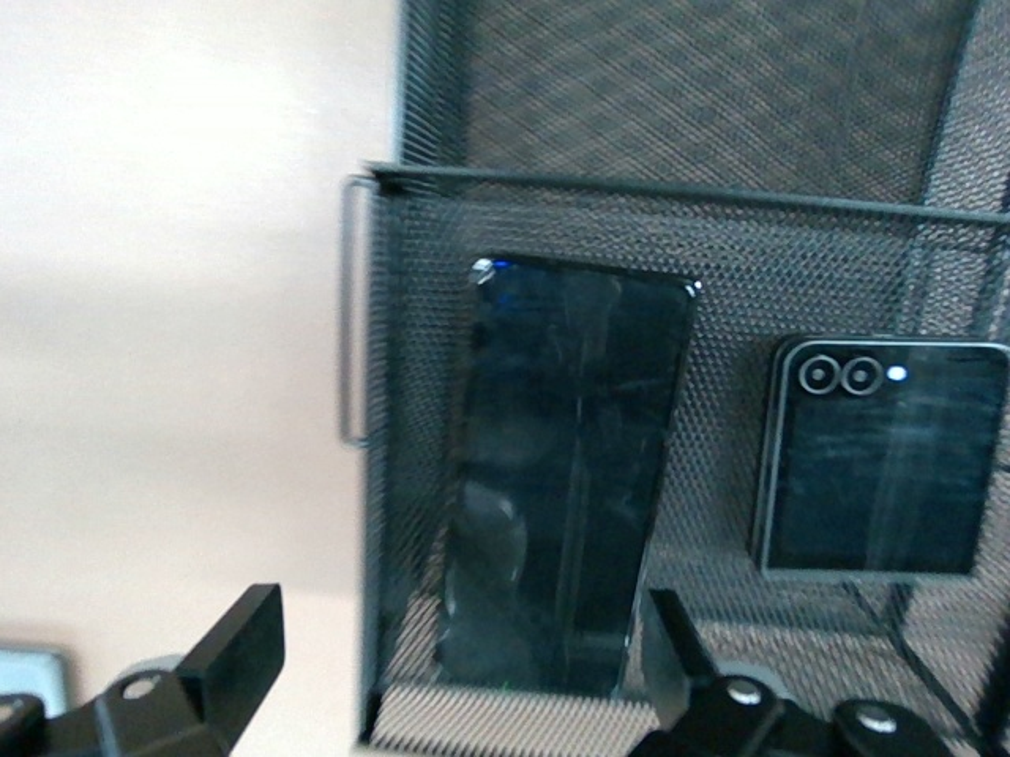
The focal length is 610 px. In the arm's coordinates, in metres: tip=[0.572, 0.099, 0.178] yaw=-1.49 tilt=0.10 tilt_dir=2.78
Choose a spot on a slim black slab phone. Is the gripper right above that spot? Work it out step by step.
Slim black slab phone: at (561, 538)
Going straight down, the gripper lands at: (482, 521)
Gap right in the picture ≈ 0.028 m
Gap up in the picture ≈ -0.006 m
Picture right, in the arm's axes = (cos(yaw), sin(yaw)) = (cos(-1.49), sin(-1.49)) = (0.081, -0.997)
Picture up, in the arm's axes = (-sin(yaw), cos(yaw)) = (0.997, 0.081)
Move = gap right · picture right + gap up · picture up = 0.028 · (0.081, -0.997) + (-0.006) · (0.997, 0.081) = (-0.004, -0.028) m
Goal = tip + move = (0.572, 0.099) + (-0.004, -0.028) = (0.568, 0.071) m
Distance to move = √((-0.004)² + (-0.028)²) = 0.028 m
Lined up (within 0.02 m)? 0.028 ≥ 0.02, so no
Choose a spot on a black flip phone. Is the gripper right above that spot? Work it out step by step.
Black flip phone: at (884, 458)
Going straight down, the gripper lands at: (482, 521)
Gap right in the picture ≈ 0.132 m
Gap up in the picture ≈ 0.024 m
Picture right, in the arm's axes = (cos(yaw), sin(yaw)) = (cos(-1.49), sin(-1.49)) = (0.081, -0.997)
Picture up, in the arm's axes = (-sin(yaw), cos(yaw)) = (0.997, 0.081)
Move = gap right · picture right + gap up · picture up = 0.132 · (0.081, -0.997) + 0.024 · (0.997, 0.081) = (0.035, -0.130) m
Goal = tip + move = (0.572, 0.099) + (0.035, -0.130) = (0.607, -0.031) m
Distance to move = √(0.035² + (-0.130)²) = 0.135 m
Lined up (within 0.02 m)? 0.135 ≥ 0.02, so no
